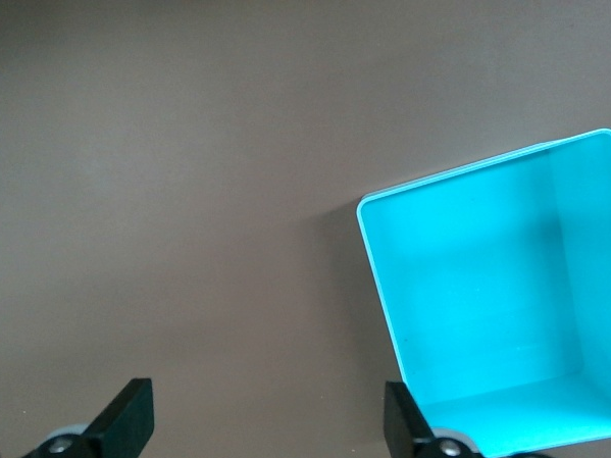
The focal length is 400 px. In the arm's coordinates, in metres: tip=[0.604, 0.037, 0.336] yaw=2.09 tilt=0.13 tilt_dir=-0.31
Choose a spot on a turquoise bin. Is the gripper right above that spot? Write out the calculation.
Turquoise bin: at (496, 252)
Where the gripper would land: (313, 238)
Offset right in the image ≈ 0.223 m
Offset up in the image ≈ -0.017 m
Image right, in the arm's axes = (cos(yaw), sin(yaw)) = (cos(2.09), sin(2.09)) = (-0.496, 0.868)
Image up, in the arm's axes = (-sin(yaw), cos(yaw)) = (-0.868, -0.496)
Move = offset right × image right + offset up × image up = 0.223 × (-0.496, 0.868) + (-0.017) × (-0.868, -0.496) = (-0.096, 0.202) m
Goal = tip + move = (0.604, 0.037) + (-0.096, 0.202) = (0.508, 0.239) m
Length of the move = √((-0.096)² + 0.202²) = 0.224 m
Lined up (within 0.02 m)? 0.224 ≥ 0.02, so no
